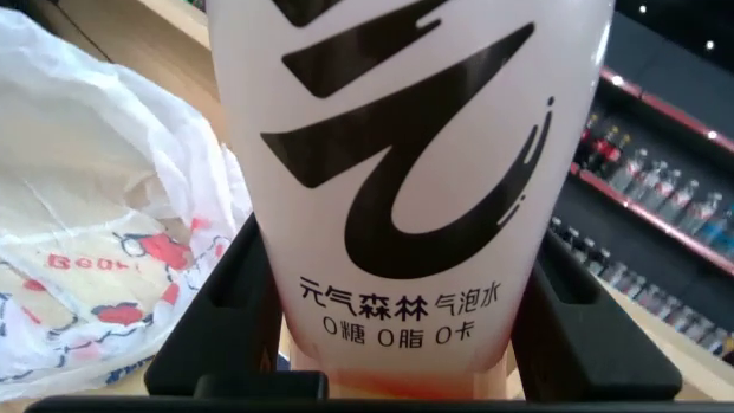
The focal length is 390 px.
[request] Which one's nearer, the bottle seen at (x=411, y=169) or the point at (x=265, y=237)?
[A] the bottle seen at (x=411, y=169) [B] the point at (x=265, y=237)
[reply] A
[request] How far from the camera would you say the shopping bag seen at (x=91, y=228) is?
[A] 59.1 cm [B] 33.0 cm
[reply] B
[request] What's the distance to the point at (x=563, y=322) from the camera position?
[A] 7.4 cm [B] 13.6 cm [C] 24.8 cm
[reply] A
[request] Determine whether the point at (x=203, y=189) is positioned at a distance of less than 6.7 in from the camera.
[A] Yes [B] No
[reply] B
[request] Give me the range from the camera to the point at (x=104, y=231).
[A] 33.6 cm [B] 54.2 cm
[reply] A
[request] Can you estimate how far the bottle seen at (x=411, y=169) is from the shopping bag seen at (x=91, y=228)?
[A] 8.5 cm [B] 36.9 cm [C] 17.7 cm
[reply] B
